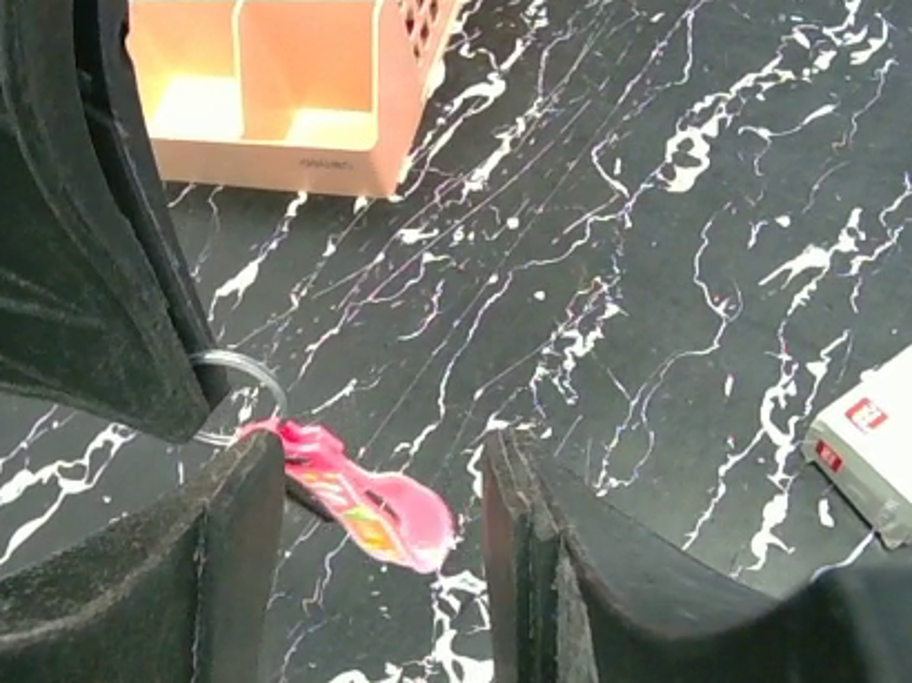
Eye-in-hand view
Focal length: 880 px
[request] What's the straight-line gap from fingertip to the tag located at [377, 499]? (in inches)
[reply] Estimated at 3 in.
